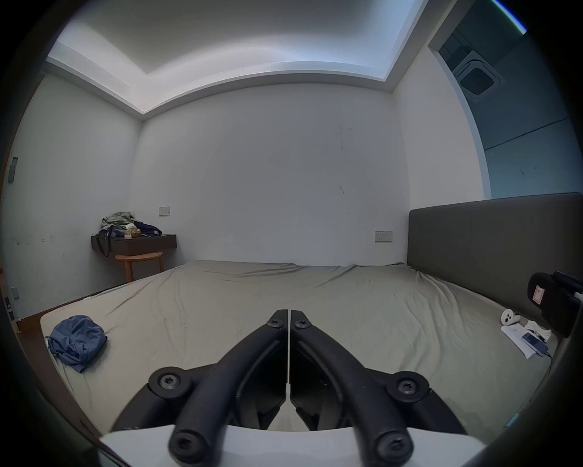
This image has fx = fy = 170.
- Tell me the distance from the camera to the point at [403, 234]. (in m) Roughly is fine. Reply in plain English.
- Roughly 1.4 meters.
- depth from camera for the point at [343, 159]
(in m) Roughly is fine. Reply in plain English.
- I'd say 1.4 meters.
- Is it the case that the point at [211, 234] is closer to the camera than the point at [439, 172]?
- No
- How far from the point at [211, 234] is the point at [403, 234]? (in m) Roughly is fine. Reply in plain English.
- It's about 1.8 meters.
- need distance the point at [439, 172] to the point at [343, 159]
(in m) Roughly is fine. Reply in plain English.
- Roughly 0.8 meters.
- Camera-to-point at [288, 107] range? (in m) Roughly is fine. Reply in plain English.
- 1.4 meters.
- Compute the depth of the point at [356, 215] in camera coordinates. (in m) Roughly is fine. Reply in plain English.
- Somewhere near 1.4 meters.
